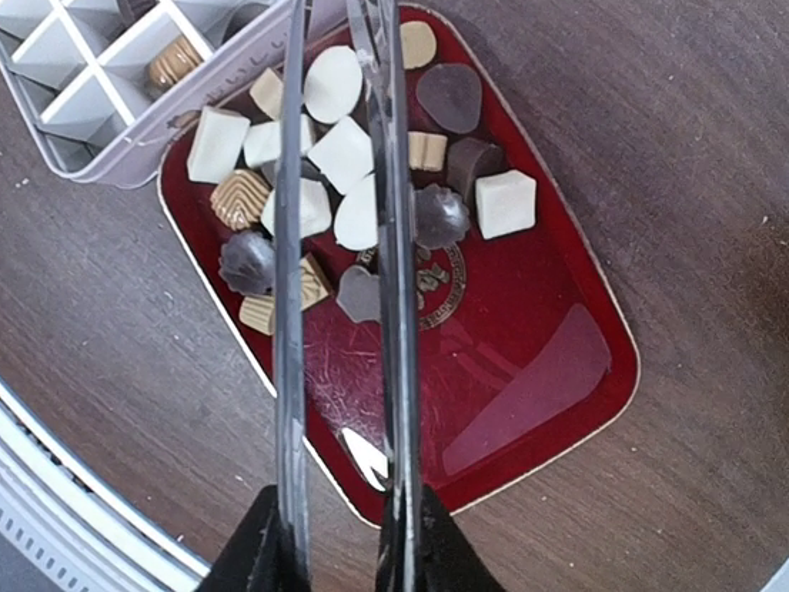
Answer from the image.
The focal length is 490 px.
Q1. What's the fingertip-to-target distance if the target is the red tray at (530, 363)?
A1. 17.2cm

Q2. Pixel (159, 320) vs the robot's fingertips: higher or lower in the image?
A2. higher

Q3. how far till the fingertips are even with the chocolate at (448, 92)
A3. 16.2cm

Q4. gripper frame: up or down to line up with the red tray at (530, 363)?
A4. down

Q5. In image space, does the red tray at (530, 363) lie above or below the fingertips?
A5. above

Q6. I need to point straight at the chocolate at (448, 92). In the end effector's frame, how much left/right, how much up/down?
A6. right 4.9cm and up 6.7cm

